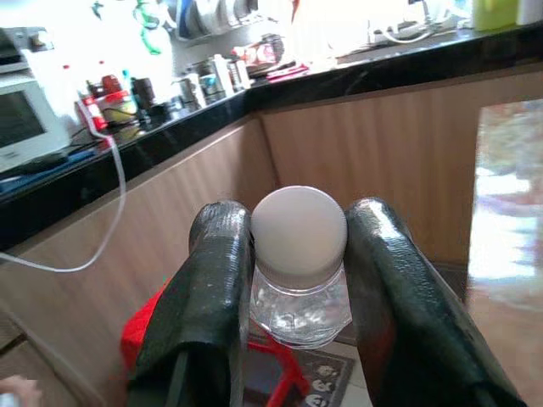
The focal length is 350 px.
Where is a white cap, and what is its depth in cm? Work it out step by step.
Pixel: (299, 224)
Endpoints: (293, 187), (307, 287)
Size in the image = sqrt((307 - 293)^2 + (287 - 187)^2) = 101 px
Actual size ≈ 2.8 cm
Depth = focal length * actual size / size in the image = 350 * 2.8 / 101 = 9.7 cm
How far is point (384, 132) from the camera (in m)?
1.169
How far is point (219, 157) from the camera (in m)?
1.165
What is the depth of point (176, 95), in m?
1.421
